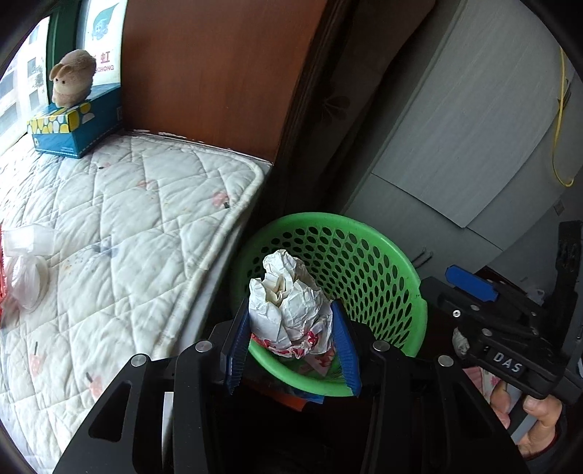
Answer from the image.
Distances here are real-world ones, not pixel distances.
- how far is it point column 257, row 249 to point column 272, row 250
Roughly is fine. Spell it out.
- forty millimetres
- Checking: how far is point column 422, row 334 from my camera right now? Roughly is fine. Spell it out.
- two hundred thirty-nine millimetres
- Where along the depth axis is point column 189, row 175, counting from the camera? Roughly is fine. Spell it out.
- two hundred forty-seven millimetres
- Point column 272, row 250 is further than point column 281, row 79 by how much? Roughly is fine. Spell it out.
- one hundred thirty-six millimetres
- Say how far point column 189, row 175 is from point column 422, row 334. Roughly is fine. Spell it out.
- three hundred fifty-eight millimetres
